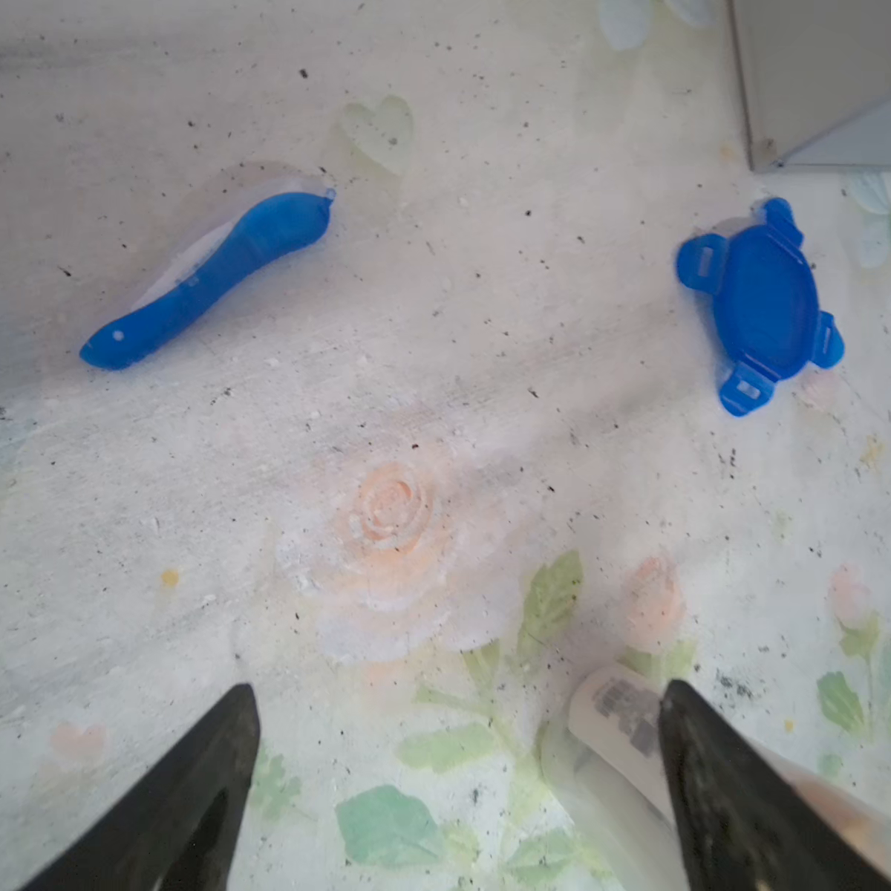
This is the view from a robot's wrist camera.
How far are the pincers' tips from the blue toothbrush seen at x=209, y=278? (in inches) Distance from the claw tips to the blue toothbrush seen at x=209, y=278 is estimated at 6.6in.
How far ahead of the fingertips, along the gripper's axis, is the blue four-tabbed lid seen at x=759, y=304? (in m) The approach-axis offset between the TCP and the blue four-tabbed lid seen at x=759, y=304 is 0.228m.
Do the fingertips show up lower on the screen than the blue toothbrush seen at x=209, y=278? Yes.
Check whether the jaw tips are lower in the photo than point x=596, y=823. No.
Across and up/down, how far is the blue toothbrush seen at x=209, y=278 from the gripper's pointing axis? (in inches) The in-plane displacement from the gripper axis to the blue toothbrush seen at x=209, y=278 amounts to 3.8in left and 2.0in up.
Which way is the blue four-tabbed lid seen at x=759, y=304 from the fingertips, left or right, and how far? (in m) In the left-right direction, the blue four-tabbed lid seen at x=759, y=304 is displaced from the claw by 0.171m right.
